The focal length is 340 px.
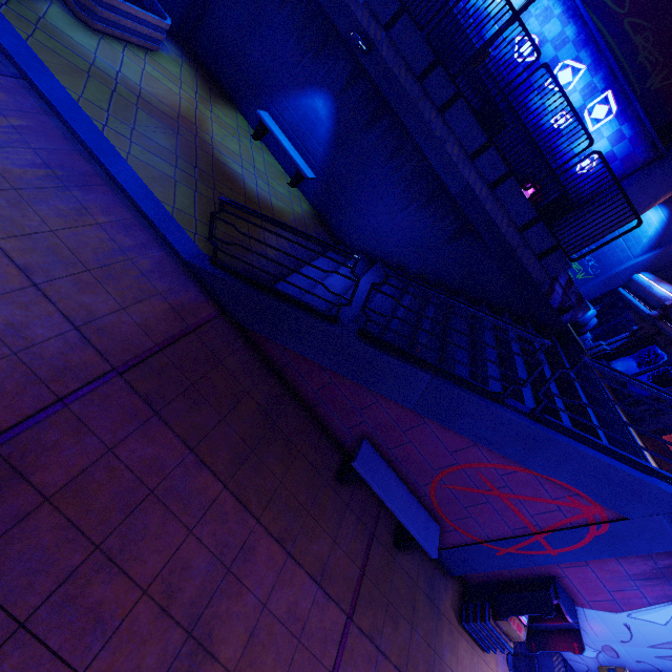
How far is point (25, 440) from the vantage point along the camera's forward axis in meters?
3.48

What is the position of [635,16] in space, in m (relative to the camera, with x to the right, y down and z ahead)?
(10.65, -11.36, 11.94)

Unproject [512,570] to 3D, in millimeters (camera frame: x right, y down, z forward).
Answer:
(3733, 4952, 7090)

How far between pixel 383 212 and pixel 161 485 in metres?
9.57

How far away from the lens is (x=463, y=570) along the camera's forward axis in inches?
283

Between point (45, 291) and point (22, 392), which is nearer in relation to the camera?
point (22, 392)

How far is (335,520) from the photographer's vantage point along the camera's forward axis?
5871 millimetres

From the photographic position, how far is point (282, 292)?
20.4ft

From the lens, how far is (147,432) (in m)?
4.36

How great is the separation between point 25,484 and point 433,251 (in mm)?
10576

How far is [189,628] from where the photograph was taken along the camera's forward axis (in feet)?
12.1

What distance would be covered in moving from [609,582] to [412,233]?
9.50 meters

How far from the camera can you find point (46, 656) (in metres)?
2.90

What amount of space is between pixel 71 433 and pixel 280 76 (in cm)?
1103

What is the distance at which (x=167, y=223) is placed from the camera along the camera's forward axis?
6230mm

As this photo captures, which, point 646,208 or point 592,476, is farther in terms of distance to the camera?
point 646,208

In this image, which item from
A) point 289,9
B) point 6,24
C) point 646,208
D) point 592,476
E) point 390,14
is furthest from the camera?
point 646,208

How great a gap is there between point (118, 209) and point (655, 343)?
2169 centimetres

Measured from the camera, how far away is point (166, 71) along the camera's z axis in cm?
888

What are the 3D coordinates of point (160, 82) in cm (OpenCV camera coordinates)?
(-440, -635, 841)

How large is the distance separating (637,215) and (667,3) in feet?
30.9

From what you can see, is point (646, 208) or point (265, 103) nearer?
point (265, 103)

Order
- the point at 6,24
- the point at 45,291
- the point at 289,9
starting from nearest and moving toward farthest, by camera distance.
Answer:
the point at 45,291 → the point at 6,24 → the point at 289,9
